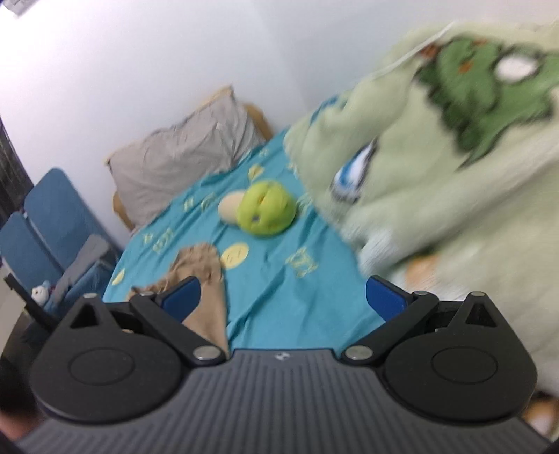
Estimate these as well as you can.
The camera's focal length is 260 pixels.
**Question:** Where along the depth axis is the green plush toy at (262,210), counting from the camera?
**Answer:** It's about 52.0 centimetres away.

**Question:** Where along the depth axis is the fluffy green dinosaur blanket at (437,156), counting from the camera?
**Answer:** It's about 19.2 centimetres away.

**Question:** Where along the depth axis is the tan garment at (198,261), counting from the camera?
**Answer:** It's about 49.5 centimetres away.

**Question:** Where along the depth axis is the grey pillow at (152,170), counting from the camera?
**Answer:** It's about 98.5 centimetres away.

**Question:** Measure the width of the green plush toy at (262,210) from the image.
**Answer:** The green plush toy at (262,210): about 11.0 centimetres.

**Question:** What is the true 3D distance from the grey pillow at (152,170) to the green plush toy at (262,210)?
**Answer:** About 71.5 centimetres apart.

